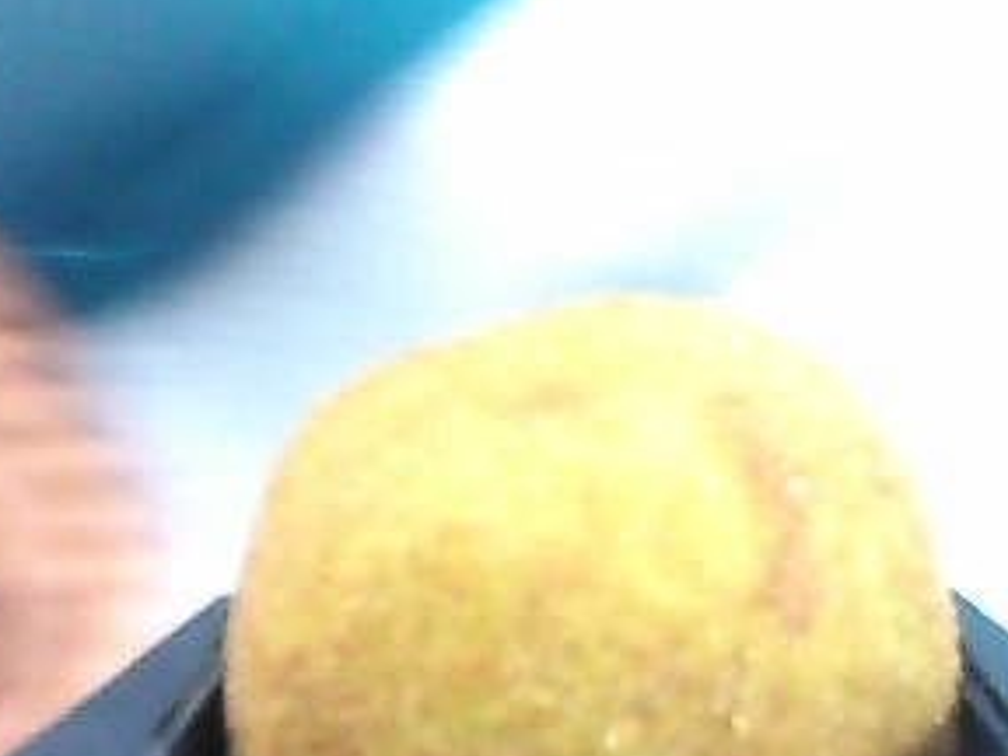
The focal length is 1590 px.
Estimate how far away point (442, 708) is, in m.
0.09
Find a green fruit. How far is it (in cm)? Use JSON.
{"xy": [600, 645], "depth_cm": 8.8}
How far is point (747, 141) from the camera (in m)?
0.31
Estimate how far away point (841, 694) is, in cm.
9.2
